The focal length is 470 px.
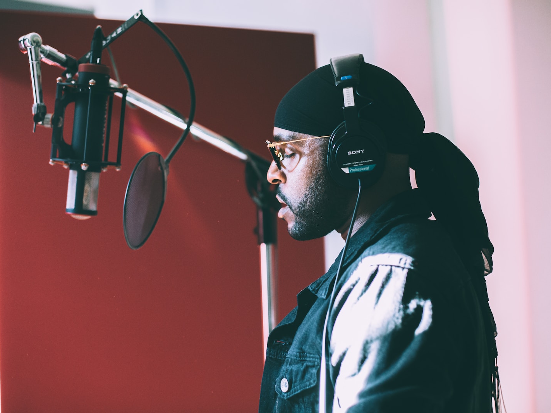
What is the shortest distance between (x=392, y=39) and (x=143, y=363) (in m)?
1.55

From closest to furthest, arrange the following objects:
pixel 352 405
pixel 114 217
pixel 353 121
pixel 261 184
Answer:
pixel 352 405, pixel 353 121, pixel 261 184, pixel 114 217

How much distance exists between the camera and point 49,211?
59.7 inches

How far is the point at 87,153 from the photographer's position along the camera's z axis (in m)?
0.85

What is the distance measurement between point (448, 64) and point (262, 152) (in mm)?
851

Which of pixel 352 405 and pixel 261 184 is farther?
pixel 261 184

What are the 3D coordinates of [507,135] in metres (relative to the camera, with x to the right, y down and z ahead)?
(0.83, -0.26, 1.69)

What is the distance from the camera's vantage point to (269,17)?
1811 millimetres

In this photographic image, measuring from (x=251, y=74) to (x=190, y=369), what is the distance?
3.53 feet

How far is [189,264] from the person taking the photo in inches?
64.5

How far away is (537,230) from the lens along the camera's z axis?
165 centimetres

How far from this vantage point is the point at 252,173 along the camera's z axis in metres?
1.33

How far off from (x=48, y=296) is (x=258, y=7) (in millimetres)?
1265

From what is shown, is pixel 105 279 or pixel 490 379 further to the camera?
pixel 105 279

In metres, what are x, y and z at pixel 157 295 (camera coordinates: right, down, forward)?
(-0.40, 0.30, 1.59)

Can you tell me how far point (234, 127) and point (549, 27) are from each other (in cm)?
117

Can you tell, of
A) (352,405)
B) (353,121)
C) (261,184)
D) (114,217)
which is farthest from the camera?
(114,217)

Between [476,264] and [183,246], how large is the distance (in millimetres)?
1050

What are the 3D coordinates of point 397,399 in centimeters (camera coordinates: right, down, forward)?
(14, 23, 56)

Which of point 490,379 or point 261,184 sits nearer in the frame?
point 490,379

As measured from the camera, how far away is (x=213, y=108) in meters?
1.72

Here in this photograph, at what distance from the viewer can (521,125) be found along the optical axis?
166cm

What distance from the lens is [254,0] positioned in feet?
5.89
